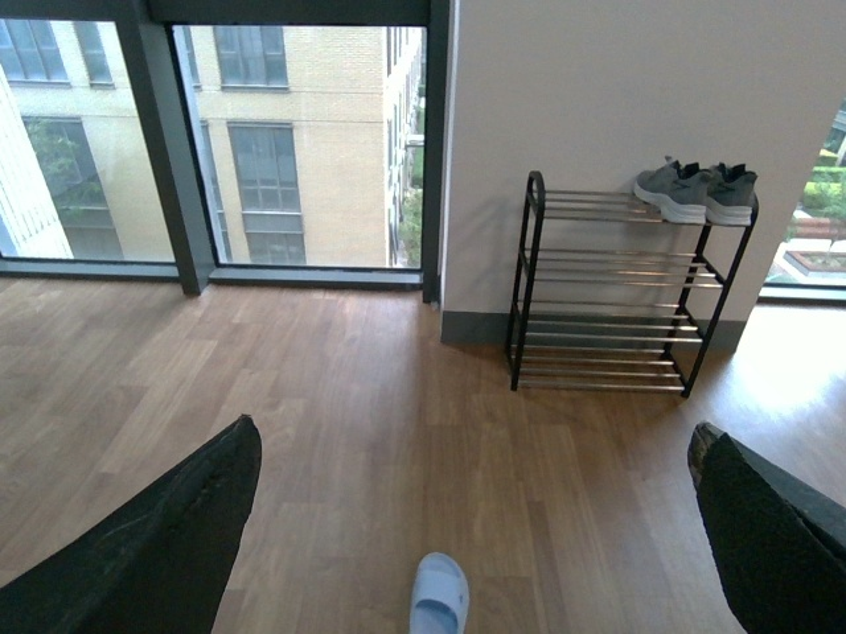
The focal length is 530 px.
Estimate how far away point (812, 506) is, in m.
0.075
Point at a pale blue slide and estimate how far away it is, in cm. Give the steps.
Location: (442, 591)
Endpoints: (413, 593), (468, 593)
Size in pixels = 468 − 413 = 55 px
Actual size ≈ 8.7 cm
Distance from the camera = focal length × actual size / size in pixels = 530 × 8.7 / 55 = 83.8 cm
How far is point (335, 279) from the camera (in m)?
1.783
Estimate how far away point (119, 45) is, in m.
1.584
